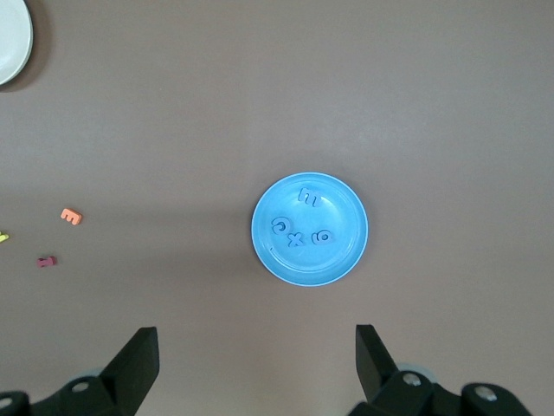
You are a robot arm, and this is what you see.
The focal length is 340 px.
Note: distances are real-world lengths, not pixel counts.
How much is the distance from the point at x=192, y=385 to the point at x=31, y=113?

They're about 582 mm apart.

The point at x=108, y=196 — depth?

Looks like 604 mm.

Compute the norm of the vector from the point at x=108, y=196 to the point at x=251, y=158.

About 270 mm apart.

